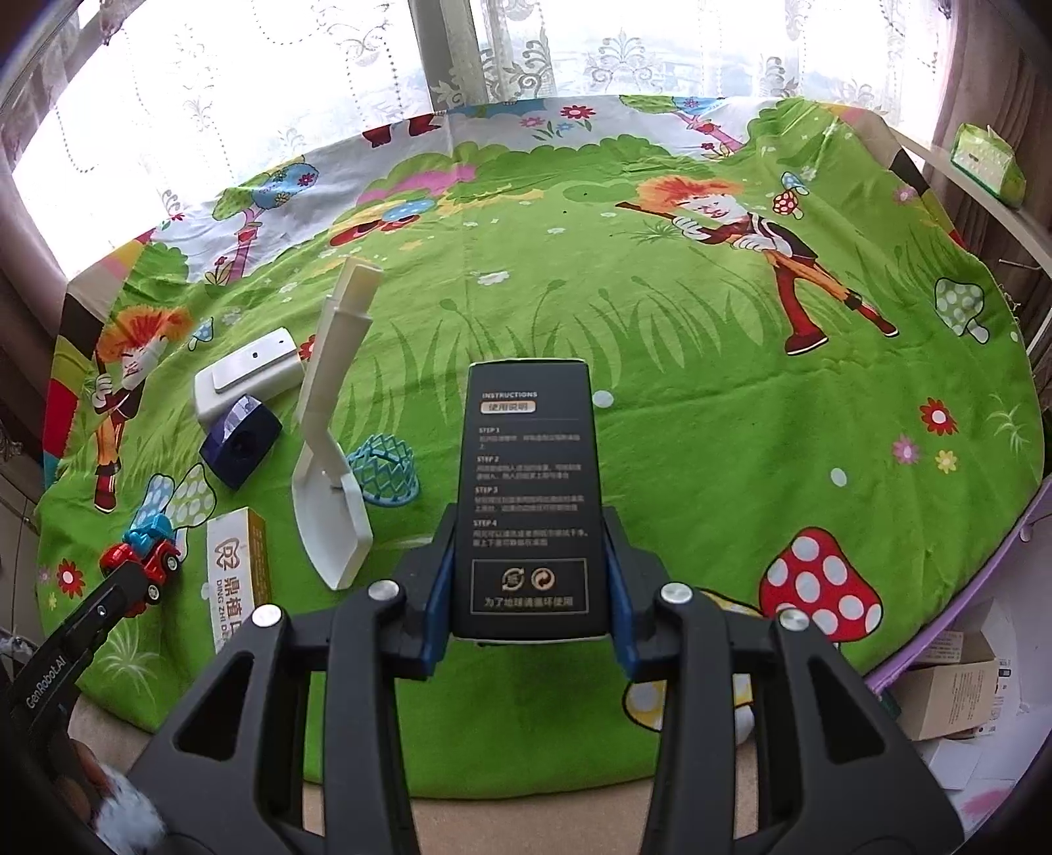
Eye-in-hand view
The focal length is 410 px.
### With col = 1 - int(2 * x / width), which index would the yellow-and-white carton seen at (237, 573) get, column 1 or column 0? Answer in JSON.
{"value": "column 1"}

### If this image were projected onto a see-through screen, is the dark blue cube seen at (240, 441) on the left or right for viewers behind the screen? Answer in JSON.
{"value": "right"}

